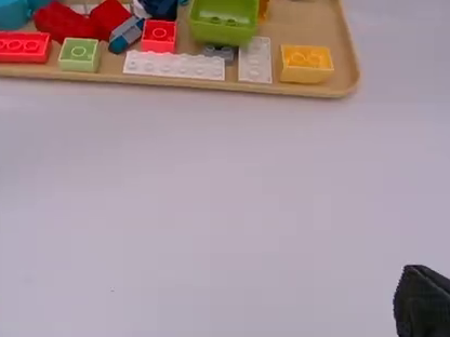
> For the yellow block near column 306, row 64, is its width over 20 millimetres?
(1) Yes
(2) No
(1)
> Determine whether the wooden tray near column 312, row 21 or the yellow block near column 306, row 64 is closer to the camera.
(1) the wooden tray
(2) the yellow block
(2)
